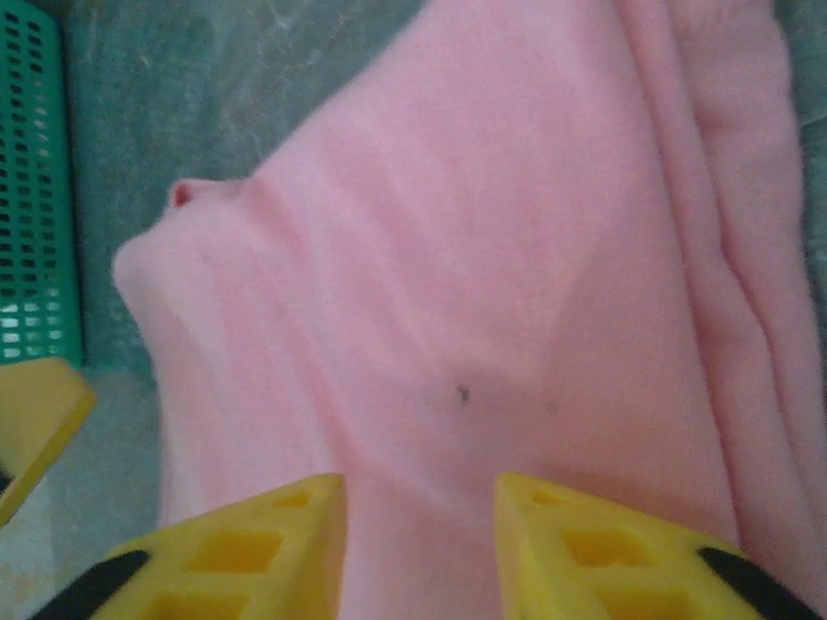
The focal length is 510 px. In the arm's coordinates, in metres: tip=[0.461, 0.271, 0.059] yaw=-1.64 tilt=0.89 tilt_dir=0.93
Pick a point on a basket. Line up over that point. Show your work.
Basket: pixel (39, 270)
Spot straight below the gripper: (477, 474)
Error right in the picture ≈ -0.388 m
Error up in the picture ≈ 0.055 m
Picture right, in the arm's axes = (cos(yaw), sin(yaw)) = (cos(-1.64), sin(-1.64)) = (-0.069, -0.998)
Picture up, in the arm's axes = (-sin(yaw), cos(yaw)) = (0.998, -0.069)
Move = error right × picture right + error up × picture up = -0.388 × (-0.069, -0.998) + 0.055 × (0.998, -0.069) = (0.082, 0.383) m
New position = tip + move = (0.461, 0.271) + (0.082, 0.383) = (0.543, 0.654) m
Distance to move = √(0.082² + 0.383²) = 0.392 m
Lined up already (within 0.02 m)? 0.392 ≥ 0.02, so no
